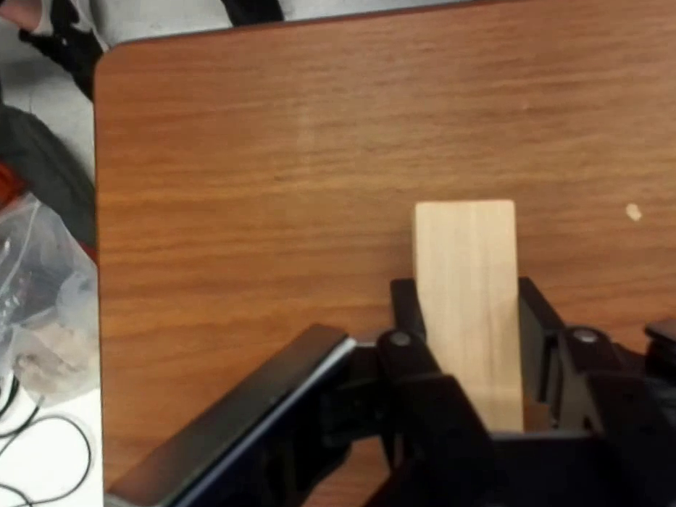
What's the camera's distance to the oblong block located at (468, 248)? 0.155 m
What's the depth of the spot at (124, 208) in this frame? 0.201 m
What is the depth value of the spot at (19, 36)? 1.139 m
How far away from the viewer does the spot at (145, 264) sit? 0.199 m
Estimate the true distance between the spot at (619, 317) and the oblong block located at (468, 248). 0.056 m
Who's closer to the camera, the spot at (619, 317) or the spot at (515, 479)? the spot at (515, 479)
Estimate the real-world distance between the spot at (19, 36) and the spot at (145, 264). 1.191 m
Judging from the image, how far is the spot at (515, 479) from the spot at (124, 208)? 0.170 m
